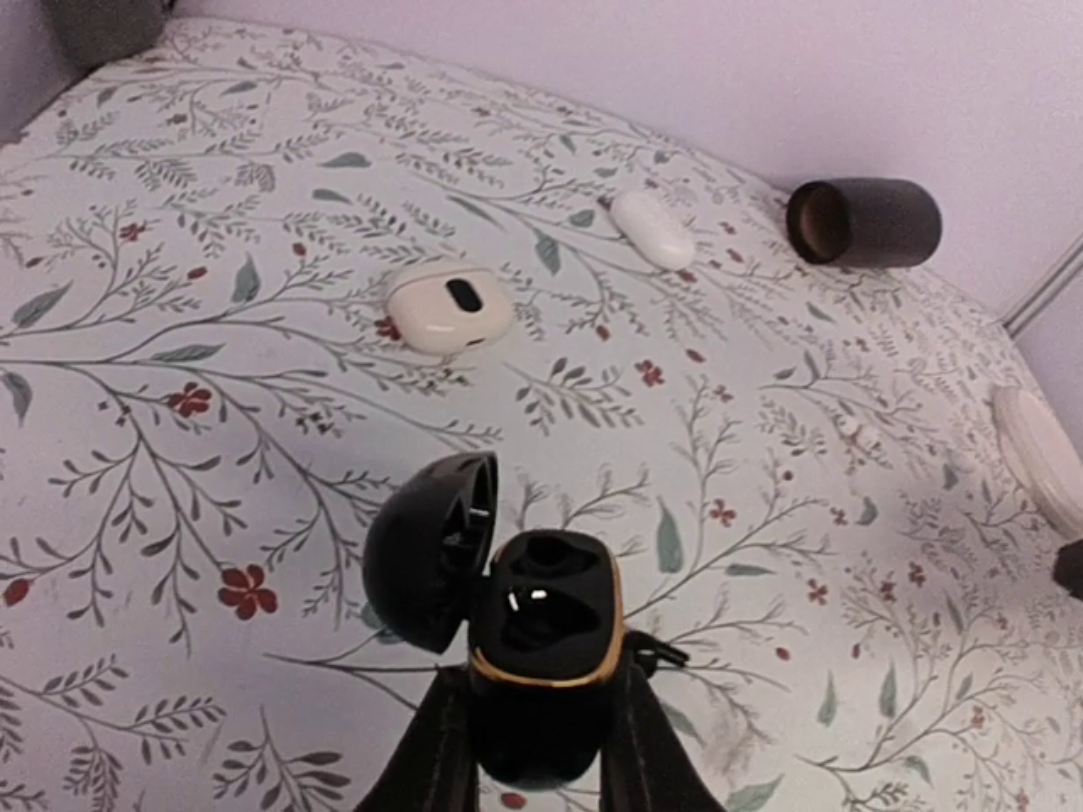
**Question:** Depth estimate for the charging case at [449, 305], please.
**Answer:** 229 mm

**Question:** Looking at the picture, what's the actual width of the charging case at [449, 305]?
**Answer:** 49 mm

